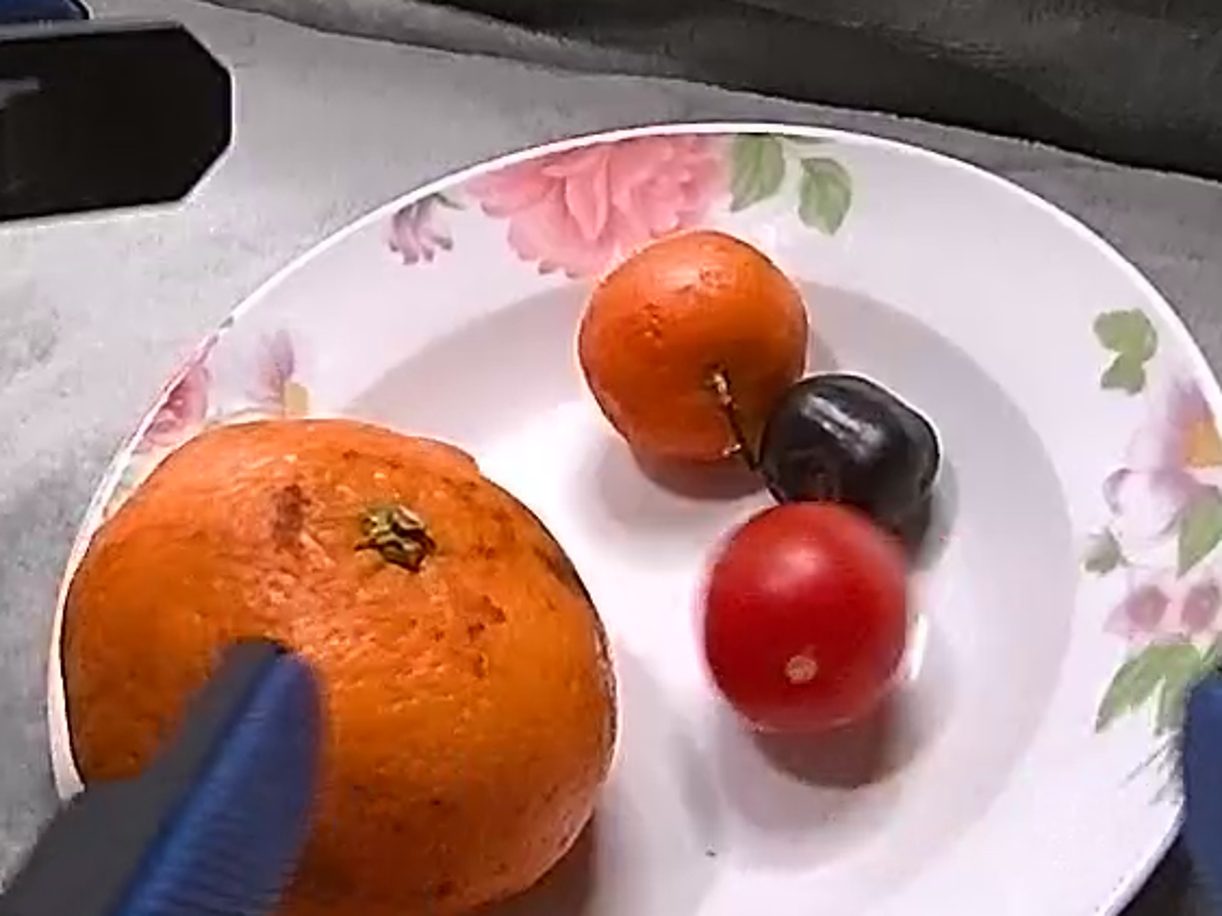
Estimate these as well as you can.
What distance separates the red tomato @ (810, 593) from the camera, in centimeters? It's about 17.1 centimeters away.
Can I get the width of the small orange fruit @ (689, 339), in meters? It measures about 0.034 meters.
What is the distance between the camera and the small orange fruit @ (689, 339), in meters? That's 0.209 meters.
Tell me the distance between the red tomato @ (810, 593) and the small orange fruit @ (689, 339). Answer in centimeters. 5.3 centimeters
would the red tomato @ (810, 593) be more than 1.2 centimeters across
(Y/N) Y
